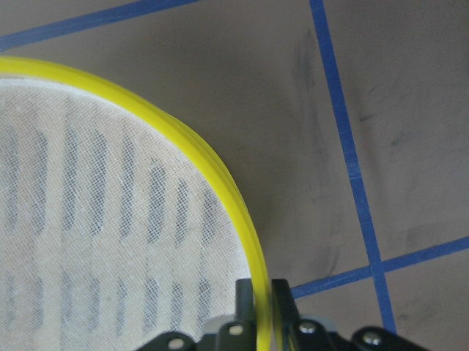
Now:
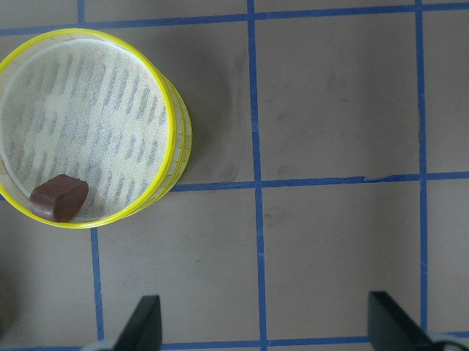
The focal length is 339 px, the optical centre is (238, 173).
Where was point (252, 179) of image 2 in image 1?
[365, 263]
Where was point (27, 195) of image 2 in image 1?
out of view
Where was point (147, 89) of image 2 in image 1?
[159, 168]
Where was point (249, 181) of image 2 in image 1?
[361, 268]
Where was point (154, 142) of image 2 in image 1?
[202, 282]
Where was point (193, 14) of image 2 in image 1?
out of view
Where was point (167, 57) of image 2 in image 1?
[164, 74]
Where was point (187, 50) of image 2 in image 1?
[201, 52]
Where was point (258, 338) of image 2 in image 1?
out of view
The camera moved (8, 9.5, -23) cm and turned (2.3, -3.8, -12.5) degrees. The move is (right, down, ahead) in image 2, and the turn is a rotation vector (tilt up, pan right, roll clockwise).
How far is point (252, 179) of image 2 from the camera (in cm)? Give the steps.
In image 1: (365, 263)
Lens distortion: small
Without the rotation = (365, 263) rotated by (-2.3, 3.8, 12.5) degrees = (368, 309)
Shift in y = 309 - 179 = 130 px
Pixels from centre = 309 - 173 = 136 px
Depth = (focal length * move down - pixels from centre * move ahead) / shift = (339 * 9.5 - 136 * (-23)) / 130 = (3220.5 - (-3128)) / 130 = 6348.5 / 130 = 48.8 cm
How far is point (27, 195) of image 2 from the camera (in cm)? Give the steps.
In image 1: out of view, so can't triangulate
Depth by eye ~ 40.3 cm
